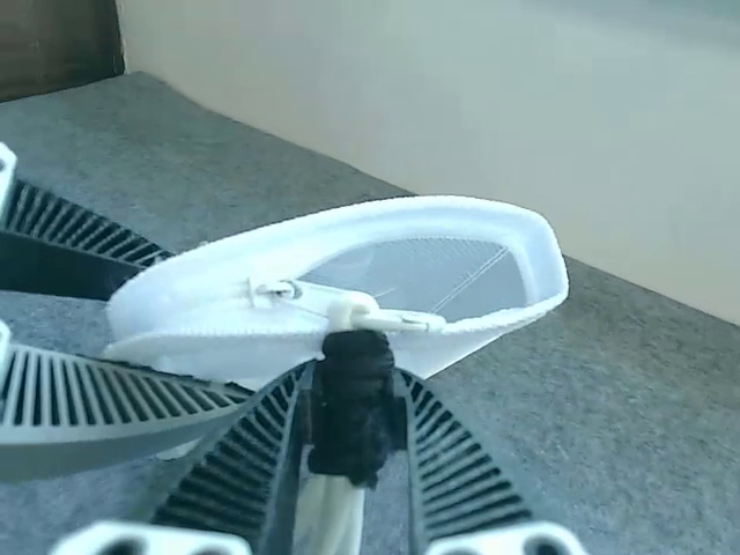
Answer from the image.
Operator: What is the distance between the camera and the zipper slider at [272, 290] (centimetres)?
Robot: Maybe 13.3cm.
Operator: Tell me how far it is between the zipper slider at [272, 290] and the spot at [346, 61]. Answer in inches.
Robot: approx 18.3in
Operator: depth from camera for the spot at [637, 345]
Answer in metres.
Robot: Looks like 0.411m.
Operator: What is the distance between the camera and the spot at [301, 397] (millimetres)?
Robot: About 111mm from the camera.
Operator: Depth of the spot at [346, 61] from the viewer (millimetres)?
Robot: About 538mm from the camera.
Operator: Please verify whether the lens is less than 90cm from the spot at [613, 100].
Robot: Yes
